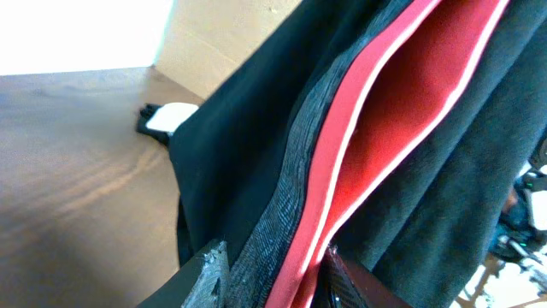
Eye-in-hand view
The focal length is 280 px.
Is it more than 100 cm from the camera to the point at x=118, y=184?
No.

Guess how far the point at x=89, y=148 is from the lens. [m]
Roughly 0.497 m from the viewpoint.

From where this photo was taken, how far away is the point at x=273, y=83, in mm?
Around 139 mm.

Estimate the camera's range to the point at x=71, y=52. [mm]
Maybe 665 mm.

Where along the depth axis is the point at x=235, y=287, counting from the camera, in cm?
I'd say 9.3 cm.

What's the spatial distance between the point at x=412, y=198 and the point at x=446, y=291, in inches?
Somewhere around 1.9 in.

